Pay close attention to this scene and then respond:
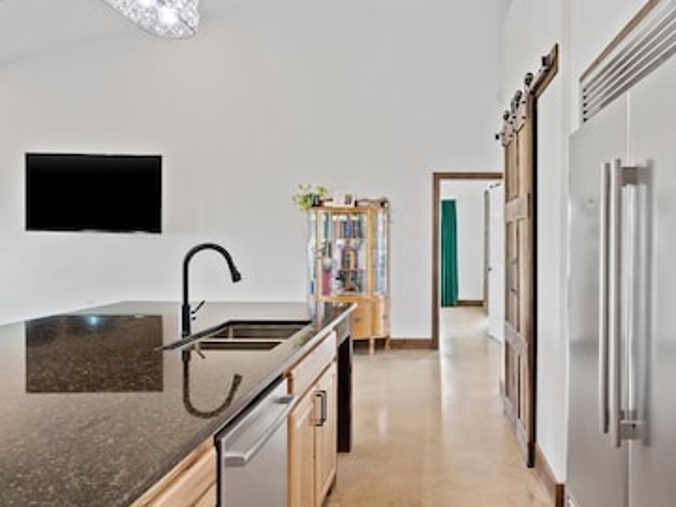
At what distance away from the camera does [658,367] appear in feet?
4.53

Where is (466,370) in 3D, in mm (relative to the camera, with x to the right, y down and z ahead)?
(1264, 1141, 5787)

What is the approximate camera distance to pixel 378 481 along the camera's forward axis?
3.13m

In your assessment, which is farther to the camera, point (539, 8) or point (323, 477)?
point (539, 8)

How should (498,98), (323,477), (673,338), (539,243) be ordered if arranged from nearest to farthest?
1. (673,338)
2. (323,477)
3. (539,243)
4. (498,98)

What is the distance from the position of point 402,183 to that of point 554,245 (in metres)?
4.27

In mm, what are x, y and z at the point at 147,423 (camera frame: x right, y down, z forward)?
(-353, 323, 1233)

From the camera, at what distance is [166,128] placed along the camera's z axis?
24.7 feet

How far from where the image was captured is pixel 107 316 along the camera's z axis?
292cm

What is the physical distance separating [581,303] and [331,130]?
547 centimetres

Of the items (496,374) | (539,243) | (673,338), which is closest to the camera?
(673,338)

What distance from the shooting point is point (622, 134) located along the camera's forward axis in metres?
1.62

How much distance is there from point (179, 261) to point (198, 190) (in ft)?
2.83

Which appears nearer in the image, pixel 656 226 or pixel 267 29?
pixel 656 226

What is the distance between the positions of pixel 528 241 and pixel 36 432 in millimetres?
2775

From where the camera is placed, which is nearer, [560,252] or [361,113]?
[560,252]

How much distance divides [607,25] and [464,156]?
485 cm

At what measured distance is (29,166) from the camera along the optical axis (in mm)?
7575

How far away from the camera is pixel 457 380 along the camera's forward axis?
17.8ft

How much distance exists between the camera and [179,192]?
296 inches

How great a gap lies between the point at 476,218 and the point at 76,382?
9808 millimetres

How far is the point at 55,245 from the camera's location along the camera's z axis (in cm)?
778

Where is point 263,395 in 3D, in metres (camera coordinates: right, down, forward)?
(-0.19, 0.38, 1.67)
